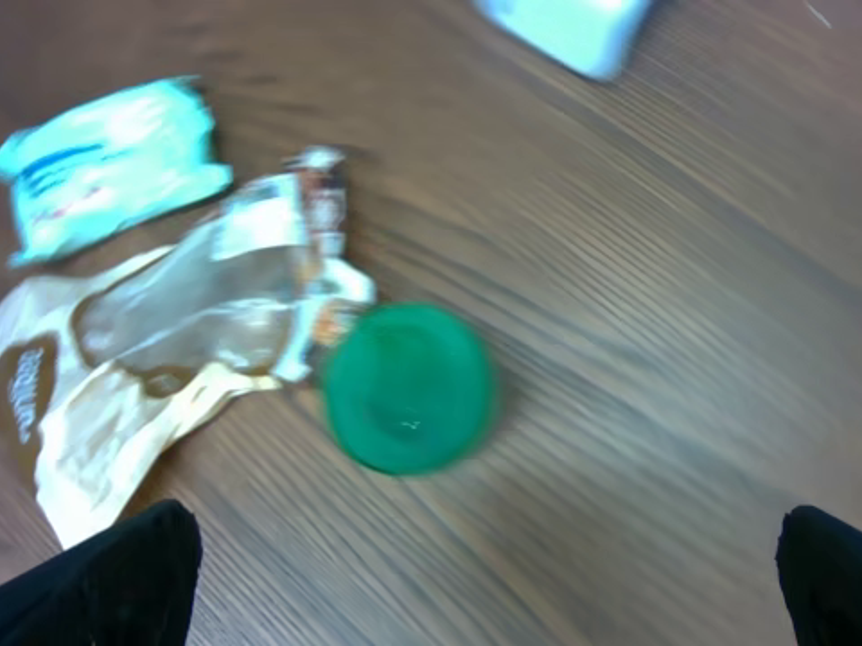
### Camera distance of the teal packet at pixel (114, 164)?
Looks like 310 mm.

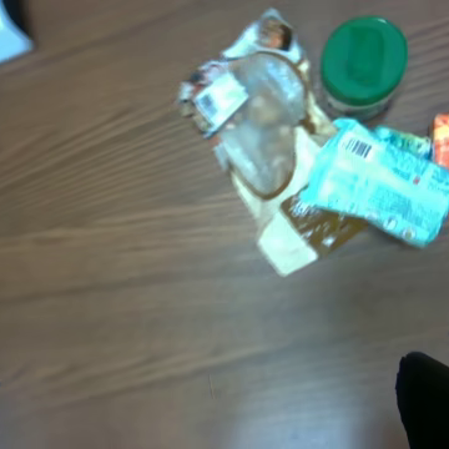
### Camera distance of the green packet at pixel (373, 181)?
Looks like 340 mm.

